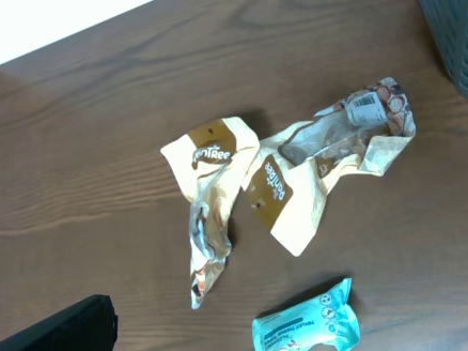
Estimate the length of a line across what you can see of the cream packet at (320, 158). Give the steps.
Actual size: about 22.0 cm
Edges: (259, 217), (398, 85)
Size in the image = sqrt((398 - 259)^2 + (217 - 85)^2) = 192 px
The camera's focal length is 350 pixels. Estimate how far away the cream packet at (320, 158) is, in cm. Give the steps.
Distance = focal length * actual size / size in the image = 350 * 22.0 / 192 = 40.1 cm
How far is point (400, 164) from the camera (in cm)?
39.2
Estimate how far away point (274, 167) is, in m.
0.399
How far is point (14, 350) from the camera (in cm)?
6.4
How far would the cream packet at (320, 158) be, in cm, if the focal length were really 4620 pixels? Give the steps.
Distance = focal length * actual size / size in the image = 4620 * 22.0 / 192 = 529.4 cm
